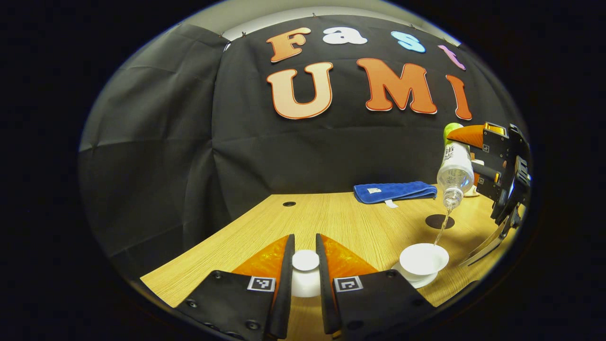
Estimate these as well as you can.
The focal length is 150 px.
camera depth of the folded blue towel located at column 395, row 192	20.8 inches
camera depth of the white teacup lid located at column 305, row 265	3.8 inches
camera depth of the wooden table located at column 341, row 222	16.0 inches
